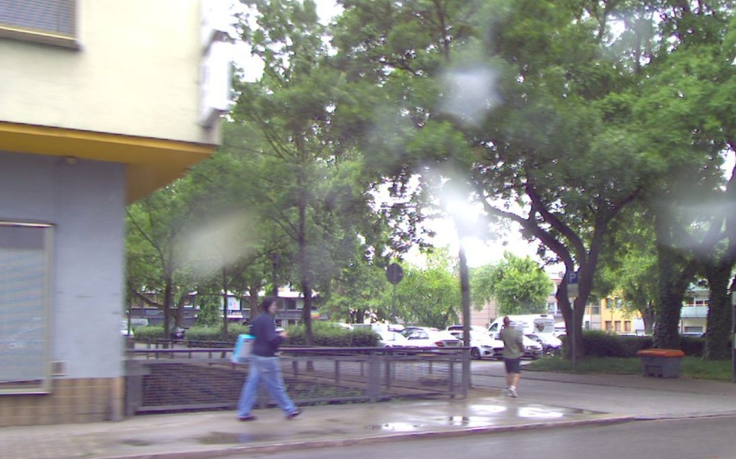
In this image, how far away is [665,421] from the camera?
10835mm

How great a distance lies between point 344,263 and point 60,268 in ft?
148

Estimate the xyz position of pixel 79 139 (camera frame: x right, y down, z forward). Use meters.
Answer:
(-3.87, -1.14, 9.42)

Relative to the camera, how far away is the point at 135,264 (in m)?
39.8

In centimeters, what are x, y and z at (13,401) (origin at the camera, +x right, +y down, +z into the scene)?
(-489, 228, 932)

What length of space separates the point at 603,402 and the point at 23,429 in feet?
31.6

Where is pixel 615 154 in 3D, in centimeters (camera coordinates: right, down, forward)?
(471, -133, 1366)

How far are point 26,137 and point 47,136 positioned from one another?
27 cm

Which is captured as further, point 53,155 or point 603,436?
point 53,155

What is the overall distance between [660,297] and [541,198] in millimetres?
7763

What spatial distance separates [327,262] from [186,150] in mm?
40283

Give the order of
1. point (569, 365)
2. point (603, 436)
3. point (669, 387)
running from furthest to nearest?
1. point (569, 365)
2. point (669, 387)
3. point (603, 436)

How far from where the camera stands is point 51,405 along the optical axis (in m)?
9.49

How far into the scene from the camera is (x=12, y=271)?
9.50 metres

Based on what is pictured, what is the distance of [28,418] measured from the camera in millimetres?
9359

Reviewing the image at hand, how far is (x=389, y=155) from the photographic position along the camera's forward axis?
13110 mm

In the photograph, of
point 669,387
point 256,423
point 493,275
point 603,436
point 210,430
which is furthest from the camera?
point 493,275

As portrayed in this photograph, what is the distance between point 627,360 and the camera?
2461cm

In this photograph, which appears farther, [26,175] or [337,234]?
[337,234]

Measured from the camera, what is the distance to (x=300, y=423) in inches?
376

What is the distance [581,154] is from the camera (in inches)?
561

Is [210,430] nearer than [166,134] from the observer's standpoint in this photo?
No

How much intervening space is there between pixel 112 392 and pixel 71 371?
2.06 ft
